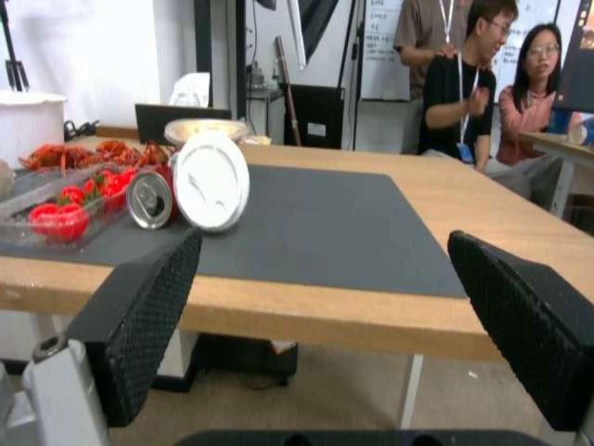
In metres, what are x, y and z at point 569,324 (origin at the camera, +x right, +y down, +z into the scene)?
(0.064, 0.017, 0.070)

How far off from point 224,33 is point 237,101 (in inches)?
11.04

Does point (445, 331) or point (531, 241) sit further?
point (531, 241)

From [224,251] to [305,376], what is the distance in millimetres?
1018

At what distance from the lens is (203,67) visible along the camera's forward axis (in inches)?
37.35

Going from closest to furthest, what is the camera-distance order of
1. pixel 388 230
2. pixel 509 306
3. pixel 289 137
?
pixel 509 306, pixel 388 230, pixel 289 137

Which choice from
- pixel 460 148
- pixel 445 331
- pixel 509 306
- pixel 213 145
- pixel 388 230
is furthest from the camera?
pixel 460 148

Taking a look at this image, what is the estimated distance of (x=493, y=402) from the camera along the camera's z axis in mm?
1166

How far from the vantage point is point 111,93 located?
0.828 meters

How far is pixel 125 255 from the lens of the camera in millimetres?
319

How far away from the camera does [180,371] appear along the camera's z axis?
1.127m

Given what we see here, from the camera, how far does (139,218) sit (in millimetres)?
358

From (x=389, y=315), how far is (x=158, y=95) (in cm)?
83.4

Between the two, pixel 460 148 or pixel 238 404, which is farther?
pixel 460 148

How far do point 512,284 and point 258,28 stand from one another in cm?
284.0

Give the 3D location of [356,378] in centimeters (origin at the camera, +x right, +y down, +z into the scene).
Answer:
(24.5, 47.4, 125.4)

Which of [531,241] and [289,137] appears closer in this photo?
[531,241]

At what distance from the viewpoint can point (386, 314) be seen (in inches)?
9.97

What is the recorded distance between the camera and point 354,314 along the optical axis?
0.251 meters

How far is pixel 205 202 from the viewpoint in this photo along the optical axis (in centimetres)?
34.2

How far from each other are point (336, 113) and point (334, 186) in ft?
7.396

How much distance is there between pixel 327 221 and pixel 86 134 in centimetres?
76.9

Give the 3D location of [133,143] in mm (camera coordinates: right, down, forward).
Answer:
(-445, -170, 808)
